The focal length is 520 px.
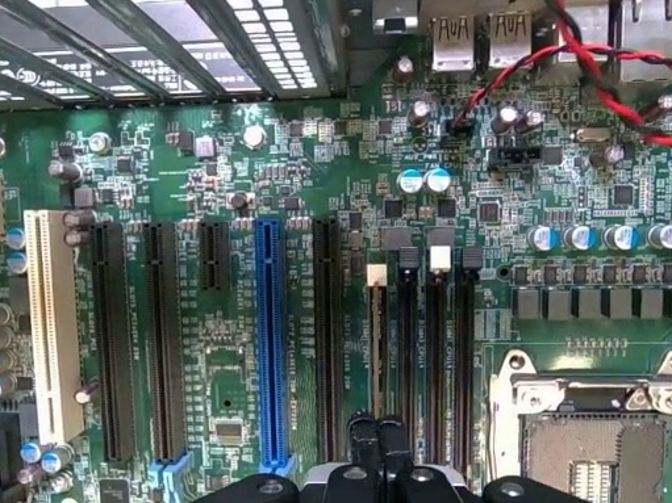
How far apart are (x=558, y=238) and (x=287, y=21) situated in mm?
119

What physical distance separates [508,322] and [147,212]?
0.138 metres

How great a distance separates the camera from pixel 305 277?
0.190 m

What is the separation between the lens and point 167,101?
7.47 inches

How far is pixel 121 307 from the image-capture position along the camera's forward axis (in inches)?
7.52

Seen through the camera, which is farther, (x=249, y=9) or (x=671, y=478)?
(x=671, y=478)

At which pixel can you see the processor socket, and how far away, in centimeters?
(593, 449), 18.3 centimeters

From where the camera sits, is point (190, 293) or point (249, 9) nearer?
point (249, 9)

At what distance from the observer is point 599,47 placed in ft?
0.497

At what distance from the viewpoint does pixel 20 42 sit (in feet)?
0.433

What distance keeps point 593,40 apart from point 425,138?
5.8 cm

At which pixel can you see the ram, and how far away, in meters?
(378, 351), 0.184 meters

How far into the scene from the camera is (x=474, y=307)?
186mm

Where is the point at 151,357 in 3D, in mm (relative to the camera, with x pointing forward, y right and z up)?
(190, -69, -40)

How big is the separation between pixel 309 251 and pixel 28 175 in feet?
0.363

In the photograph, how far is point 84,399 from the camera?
0.185 metres

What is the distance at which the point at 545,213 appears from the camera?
183mm

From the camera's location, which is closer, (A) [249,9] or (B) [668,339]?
(A) [249,9]

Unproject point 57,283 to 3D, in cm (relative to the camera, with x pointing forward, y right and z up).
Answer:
(18.3, -10.0, -1.1)
